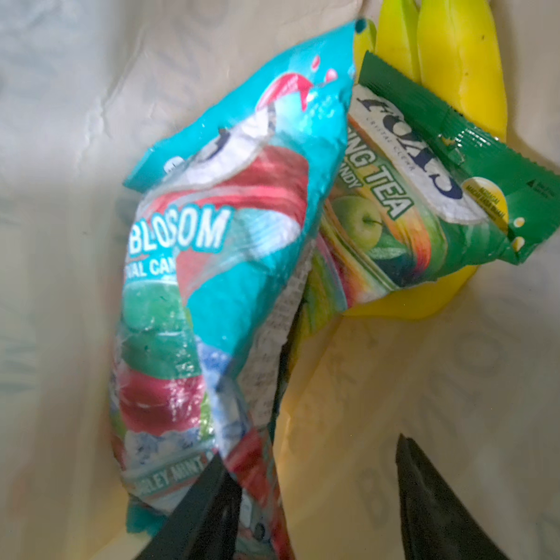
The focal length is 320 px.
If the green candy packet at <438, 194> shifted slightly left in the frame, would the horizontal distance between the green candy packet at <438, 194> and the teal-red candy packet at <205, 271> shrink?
Yes.
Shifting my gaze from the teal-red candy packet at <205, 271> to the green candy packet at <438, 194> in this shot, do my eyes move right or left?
Right.
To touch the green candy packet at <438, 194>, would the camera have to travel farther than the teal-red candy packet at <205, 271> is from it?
Yes.
